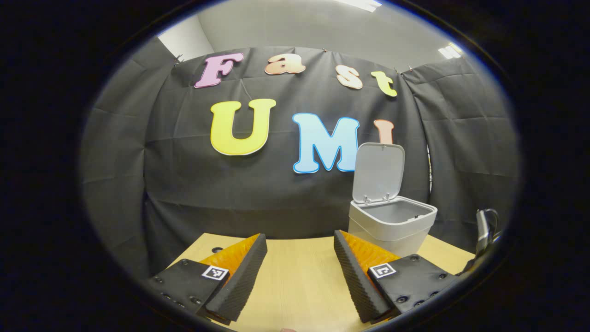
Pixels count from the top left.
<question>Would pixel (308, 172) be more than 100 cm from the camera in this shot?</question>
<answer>no</answer>
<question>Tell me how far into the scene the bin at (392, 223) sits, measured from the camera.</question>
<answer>23 cm</answer>
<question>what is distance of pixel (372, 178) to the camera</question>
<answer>39 cm</answer>
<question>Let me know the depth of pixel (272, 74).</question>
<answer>63 cm</answer>
